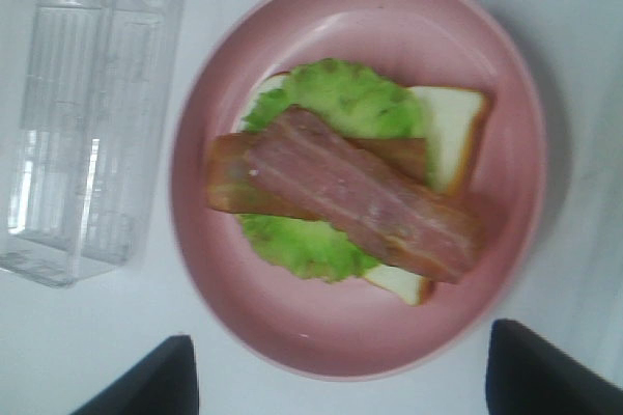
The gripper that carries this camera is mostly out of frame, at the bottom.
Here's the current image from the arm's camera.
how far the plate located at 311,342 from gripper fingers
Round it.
18 centimetres in a straight line.
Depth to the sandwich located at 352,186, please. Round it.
Looks like 26 centimetres.
